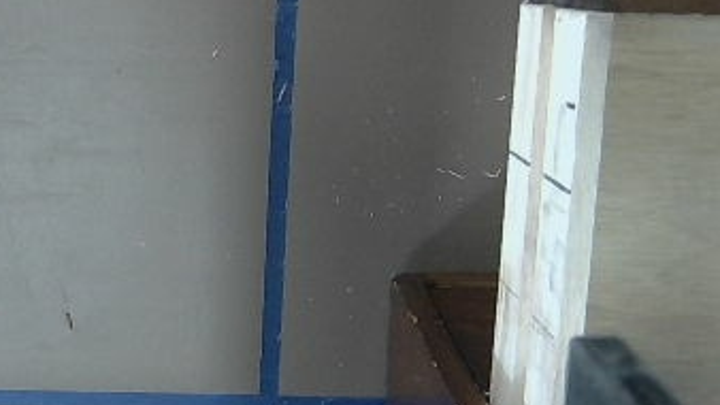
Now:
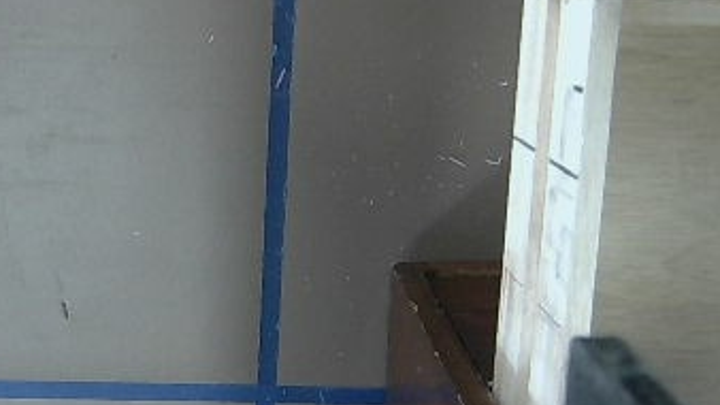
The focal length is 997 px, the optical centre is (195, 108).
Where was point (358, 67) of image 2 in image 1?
[358, 81]
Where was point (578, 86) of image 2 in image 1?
[571, 103]
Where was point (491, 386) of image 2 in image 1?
[487, 396]
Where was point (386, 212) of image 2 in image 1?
[386, 224]
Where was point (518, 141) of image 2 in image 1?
[514, 156]
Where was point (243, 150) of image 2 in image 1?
[245, 163]
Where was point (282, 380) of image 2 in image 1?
[283, 390]
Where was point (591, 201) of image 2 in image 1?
[583, 215]
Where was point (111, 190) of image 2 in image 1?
[115, 202]
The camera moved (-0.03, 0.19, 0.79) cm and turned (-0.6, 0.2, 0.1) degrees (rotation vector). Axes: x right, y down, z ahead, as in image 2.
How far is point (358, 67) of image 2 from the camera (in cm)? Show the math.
Match in image 1: (358, 81)
Lens distortion: small
Corrected for the turn = (358, 81) rotated by (0.6, -0.2, -0.1) degrees = (354, 70)
Parallax in x = 354 − 358 = -4 px, too small to triangulate
Depth by eye ≈ 46.3 cm
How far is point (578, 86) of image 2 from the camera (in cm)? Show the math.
Match in image 1: (571, 103)
Lens distortion: small
Corrected for the turn = (571, 103) rotated by (0.6, -0.2, -0.1) degrees = (567, 92)
Parallax in x = 567 − 578 = -11 px
Pixels from centre = 567 − 195 = 372 px
Depth = (focal length × move right − pixels from centre × move ahead) ÷ parallax = (997 × (-0.03) − 372 × 0.79) ÷ (-11) = (-29.91 − 293.88) ÷ (-11) = -323.79 ÷ (-11) = 29.4 cm
